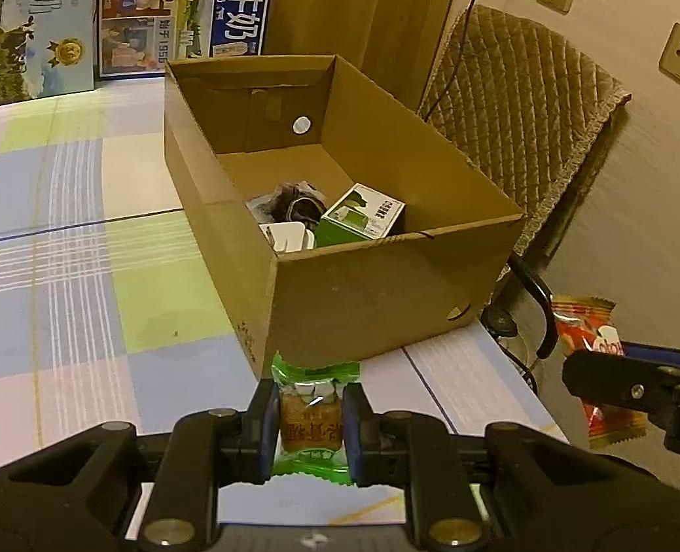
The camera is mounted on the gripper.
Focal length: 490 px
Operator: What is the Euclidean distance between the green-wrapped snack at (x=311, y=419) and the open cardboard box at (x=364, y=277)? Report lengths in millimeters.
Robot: 186 mm
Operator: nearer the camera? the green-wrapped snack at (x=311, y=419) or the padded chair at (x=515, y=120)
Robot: The green-wrapped snack
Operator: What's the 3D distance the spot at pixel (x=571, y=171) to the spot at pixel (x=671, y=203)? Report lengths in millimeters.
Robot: 184 mm
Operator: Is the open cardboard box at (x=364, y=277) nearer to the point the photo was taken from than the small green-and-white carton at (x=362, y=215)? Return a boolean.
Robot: True
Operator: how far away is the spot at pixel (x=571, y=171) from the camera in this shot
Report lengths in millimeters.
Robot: 736 mm
